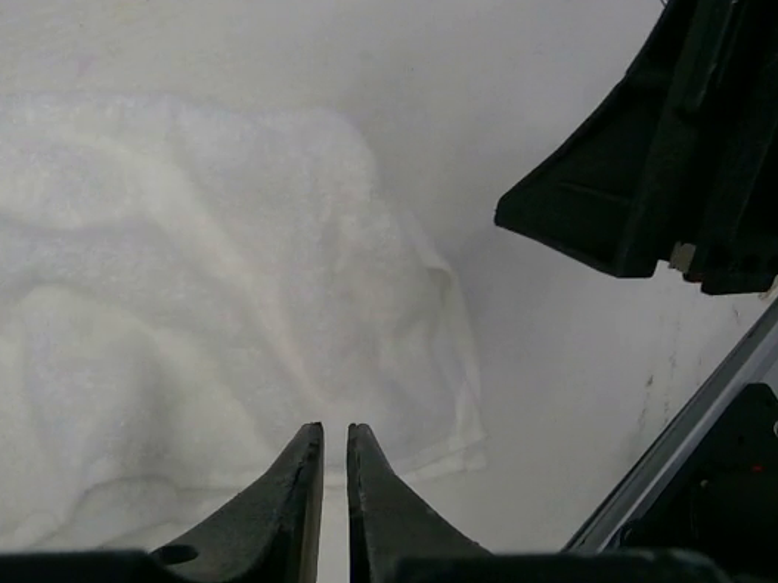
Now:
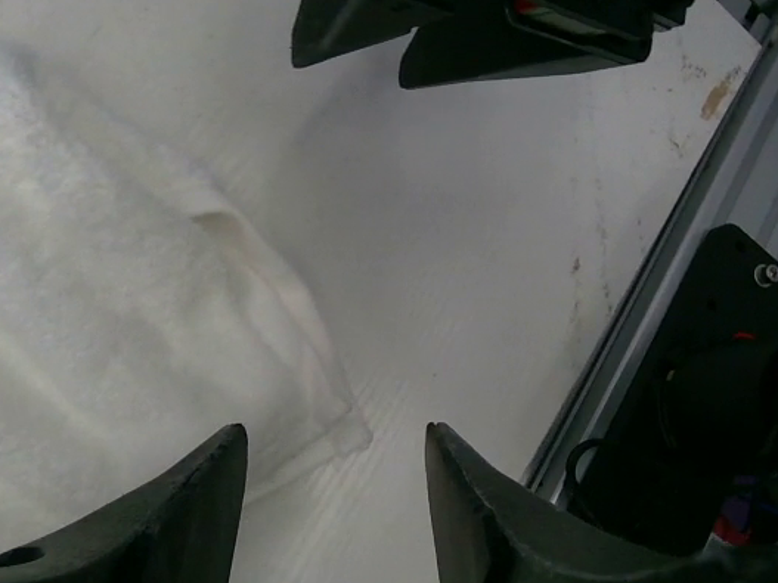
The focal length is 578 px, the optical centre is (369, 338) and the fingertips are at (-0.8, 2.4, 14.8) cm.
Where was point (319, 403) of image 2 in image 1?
[466, 426]
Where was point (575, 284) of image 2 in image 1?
[646, 395]
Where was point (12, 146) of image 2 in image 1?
[353, 192]
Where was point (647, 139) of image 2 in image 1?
[718, 304]
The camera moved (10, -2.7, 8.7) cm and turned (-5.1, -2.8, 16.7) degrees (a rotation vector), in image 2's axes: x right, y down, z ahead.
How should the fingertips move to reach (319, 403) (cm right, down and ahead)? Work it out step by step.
Same point in image 1: (466, 426)
Lens distortion: small
Without the rotation = (466, 426) rotated by (5.1, 2.8, -16.7) degrees = (508, 340)
Disparity in x = 508 − 319 = 189 px
Pixels from centre = 508 − 369 = 139 px
Depth = (focal length × move right − pixels from centre × move ahead) / disparity = (578 × 10 − 139 × 8.7) / 189 = (5780 − 1209.3) / 189 = 4570.7 / 189 = 24.2 cm
Right of the camera = (x − centre x) × depth / focal length = (319 − 369) × 24.2 / 578 = -2.1 cm
Down from the camera = (y − centre y) × depth / focal length = (403 − 338) × 24.2 / 578 = 2.7 cm
Offset = (right, down, depth) − fingertips = (-2.1, 2.7, 24.2) − (-0.8, 2.4, 14.8) = (-1.3, 0.3, 9.4) cm
Between the fingers? no
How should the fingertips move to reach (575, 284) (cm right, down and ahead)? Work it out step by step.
Same point in image 1: (646, 395)
Lens distortion: small
Without the rotation = (646, 395) rotated by (5.1, 2.8, -16.7) degrees = (679, 257)
Disparity in x = 679 − 575 = 104 px
Pixels from centre = 679 − 369 = 310 px
Depth = (focal length × move right − pixels from centre × move ahead) / disparity = (578 × 10 − 310 × 8.7) / 104 = (5780 − 2697) / 104 = 3083 / 104 = 29.6 cm
Right of the camera = (x − centre x) × depth / focal length = (575 − 369) × 29.6 / 578 = 10.5 cm
Down from the camera = (y − centre y) × depth / focal length = (284 − 338) × 29.6 / 578 = -2.8 cm
Offset = (right, down, depth) − fingertips = (10.5, -2.8, 29.6) − (-0.8, 2.4, 14.8) = (11.3, -5.2, 14.8) cm
Between the fingers? no
